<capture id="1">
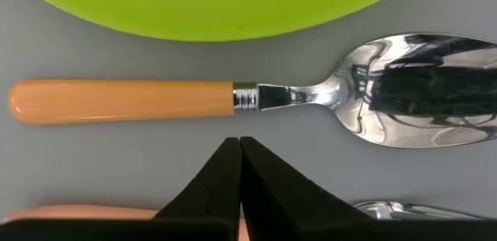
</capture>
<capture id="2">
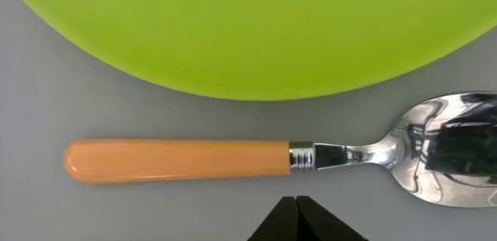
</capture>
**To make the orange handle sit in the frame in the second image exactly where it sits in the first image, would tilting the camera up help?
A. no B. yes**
A

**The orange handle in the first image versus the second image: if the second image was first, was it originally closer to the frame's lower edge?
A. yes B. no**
A

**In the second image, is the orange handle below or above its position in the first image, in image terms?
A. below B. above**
A

